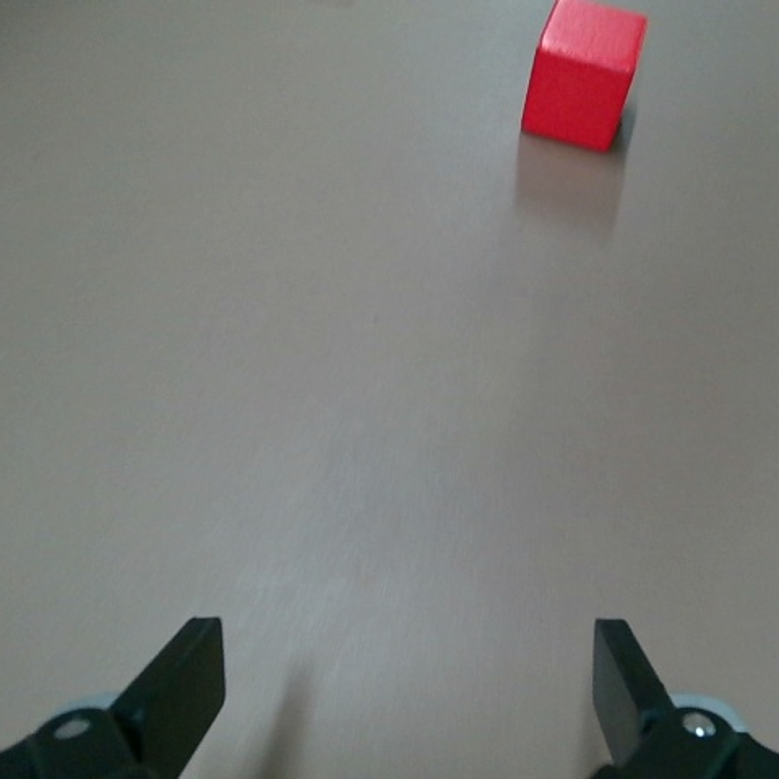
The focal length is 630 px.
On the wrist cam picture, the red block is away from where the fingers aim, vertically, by 8.2 inches up.
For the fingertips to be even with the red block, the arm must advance 5.8 inches.
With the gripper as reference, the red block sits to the right.
